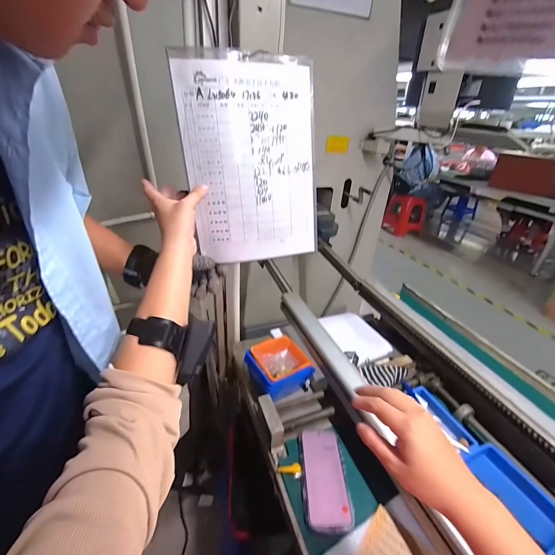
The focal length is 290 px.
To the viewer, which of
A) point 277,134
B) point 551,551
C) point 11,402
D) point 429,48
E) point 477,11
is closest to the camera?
point 477,11

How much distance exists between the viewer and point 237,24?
0.422 m

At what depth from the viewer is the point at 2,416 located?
26.4cm

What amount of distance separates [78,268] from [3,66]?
0.185 m

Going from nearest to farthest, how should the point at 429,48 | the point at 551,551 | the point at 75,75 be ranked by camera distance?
the point at 551,551
the point at 75,75
the point at 429,48

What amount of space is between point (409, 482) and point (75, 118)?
1107mm

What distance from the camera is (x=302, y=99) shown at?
469 millimetres

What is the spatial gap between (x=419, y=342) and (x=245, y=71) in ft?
2.409

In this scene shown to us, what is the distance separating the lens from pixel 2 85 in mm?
213

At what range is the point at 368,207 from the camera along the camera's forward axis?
149.4 centimetres

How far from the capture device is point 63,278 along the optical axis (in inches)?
12.22

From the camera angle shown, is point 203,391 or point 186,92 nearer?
point 186,92

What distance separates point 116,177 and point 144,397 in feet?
3.083

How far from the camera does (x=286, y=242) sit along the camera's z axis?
0.531 m

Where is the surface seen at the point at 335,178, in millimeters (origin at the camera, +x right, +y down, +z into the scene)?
(269, -458, 1347)

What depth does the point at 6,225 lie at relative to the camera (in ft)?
0.809

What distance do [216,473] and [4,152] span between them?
4.090ft

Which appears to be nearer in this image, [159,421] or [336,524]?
[159,421]

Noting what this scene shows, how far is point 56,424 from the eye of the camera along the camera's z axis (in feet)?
1.093

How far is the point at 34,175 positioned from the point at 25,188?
0.013m

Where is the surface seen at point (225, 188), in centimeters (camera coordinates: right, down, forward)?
(-8.2, -14.2, 46.6)

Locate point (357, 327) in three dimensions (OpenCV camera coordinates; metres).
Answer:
(0.254, 0.160, 0.932)

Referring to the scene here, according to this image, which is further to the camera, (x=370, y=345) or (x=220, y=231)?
(x=370, y=345)
